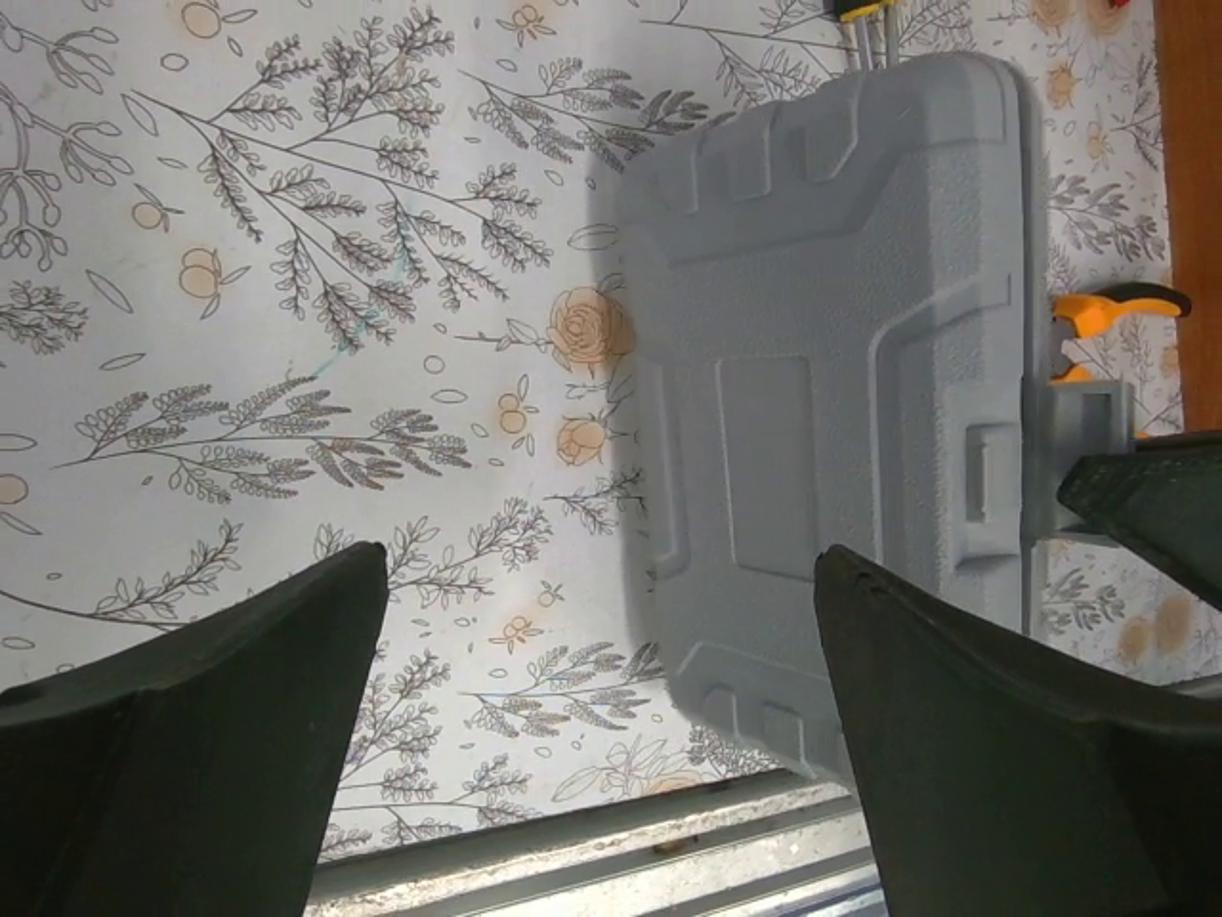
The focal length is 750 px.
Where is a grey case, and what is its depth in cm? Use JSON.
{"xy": [833, 258], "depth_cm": 18.7}
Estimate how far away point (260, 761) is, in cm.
9.7
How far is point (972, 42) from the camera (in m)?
0.322
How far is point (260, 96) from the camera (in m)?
0.206
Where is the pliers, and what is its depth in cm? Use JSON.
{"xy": [1079, 314], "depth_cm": 34.9}
